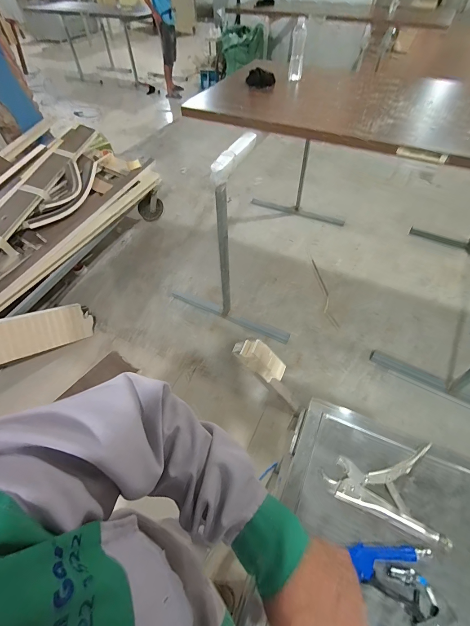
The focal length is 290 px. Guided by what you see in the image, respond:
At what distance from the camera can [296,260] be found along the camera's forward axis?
6.669ft

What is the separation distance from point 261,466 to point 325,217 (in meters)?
1.86

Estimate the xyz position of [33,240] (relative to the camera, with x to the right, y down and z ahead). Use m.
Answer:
(-1.105, -0.397, 1.576)

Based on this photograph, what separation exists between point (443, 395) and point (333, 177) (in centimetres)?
183.5

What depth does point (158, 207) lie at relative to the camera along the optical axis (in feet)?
7.24

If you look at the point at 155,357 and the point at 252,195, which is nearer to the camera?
the point at 155,357

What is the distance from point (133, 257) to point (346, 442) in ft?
5.87

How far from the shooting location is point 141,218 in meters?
2.27

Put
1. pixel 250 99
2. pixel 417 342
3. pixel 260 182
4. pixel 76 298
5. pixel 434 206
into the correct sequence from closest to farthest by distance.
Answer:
pixel 250 99 → pixel 417 342 → pixel 76 298 → pixel 434 206 → pixel 260 182

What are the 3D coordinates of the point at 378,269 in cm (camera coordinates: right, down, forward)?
(98.1, -29.9, 196.9)

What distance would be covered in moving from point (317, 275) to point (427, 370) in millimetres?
847

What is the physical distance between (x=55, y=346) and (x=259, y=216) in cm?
169.4

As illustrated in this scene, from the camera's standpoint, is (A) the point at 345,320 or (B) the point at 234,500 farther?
(A) the point at 345,320

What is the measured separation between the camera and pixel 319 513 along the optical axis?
21.03 inches

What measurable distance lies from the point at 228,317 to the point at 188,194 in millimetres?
1381

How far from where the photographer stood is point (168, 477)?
0.30 metres

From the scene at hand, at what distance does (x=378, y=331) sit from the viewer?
1685 millimetres

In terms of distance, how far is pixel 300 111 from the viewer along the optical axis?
1.47m

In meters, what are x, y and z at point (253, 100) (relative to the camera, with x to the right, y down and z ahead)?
(0.093, -1.056, 1.430)

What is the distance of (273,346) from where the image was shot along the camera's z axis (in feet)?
5.49

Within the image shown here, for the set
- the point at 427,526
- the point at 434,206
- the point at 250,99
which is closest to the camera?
the point at 427,526

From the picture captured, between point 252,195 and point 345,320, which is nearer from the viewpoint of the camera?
point 345,320

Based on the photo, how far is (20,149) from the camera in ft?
6.14
